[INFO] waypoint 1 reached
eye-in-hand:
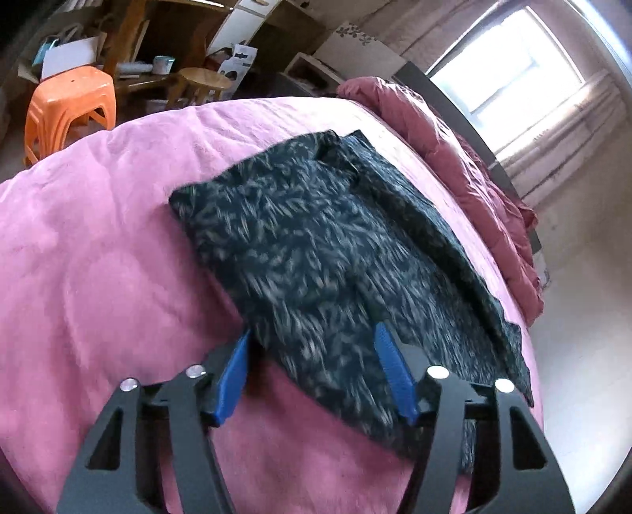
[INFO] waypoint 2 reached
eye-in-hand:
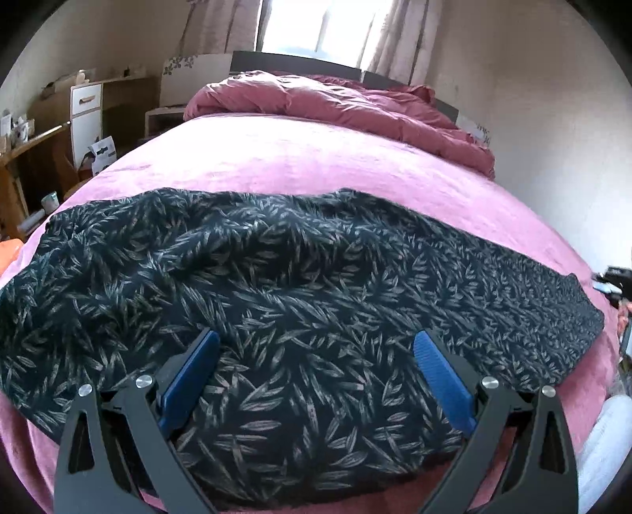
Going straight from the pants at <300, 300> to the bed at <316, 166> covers 296 millimeters.
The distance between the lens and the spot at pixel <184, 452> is 70 millimeters.
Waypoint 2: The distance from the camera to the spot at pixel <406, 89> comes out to 1353 millimeters.
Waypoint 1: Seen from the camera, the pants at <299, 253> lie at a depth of 131 millimeters.
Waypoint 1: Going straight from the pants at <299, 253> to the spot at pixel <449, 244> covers 205 millimeters.
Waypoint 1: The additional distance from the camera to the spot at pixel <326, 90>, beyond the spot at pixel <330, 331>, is 1154 millimeters.
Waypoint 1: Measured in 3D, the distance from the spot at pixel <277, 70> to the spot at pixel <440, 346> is 1795 millimeters.
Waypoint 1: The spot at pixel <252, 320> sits 102 millimeters from the camera.
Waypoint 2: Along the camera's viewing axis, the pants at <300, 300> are 146 millimeters out.
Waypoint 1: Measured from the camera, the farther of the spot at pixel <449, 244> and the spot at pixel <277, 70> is the spot at pixel <277, 70>.
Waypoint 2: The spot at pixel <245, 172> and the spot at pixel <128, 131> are 1811 millimeters apart.
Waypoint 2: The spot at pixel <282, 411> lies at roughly 97 millimeters from the camera.
